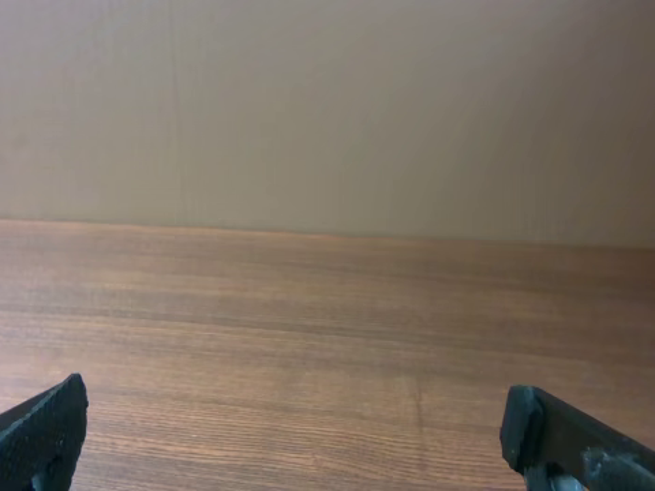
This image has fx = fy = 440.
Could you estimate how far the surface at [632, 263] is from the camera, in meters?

That's 0.583 m.

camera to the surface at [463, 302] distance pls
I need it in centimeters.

Close to 48.7 cm.

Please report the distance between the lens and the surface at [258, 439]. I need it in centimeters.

31.1 cm, roughly.

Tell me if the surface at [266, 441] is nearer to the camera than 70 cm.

Yes.

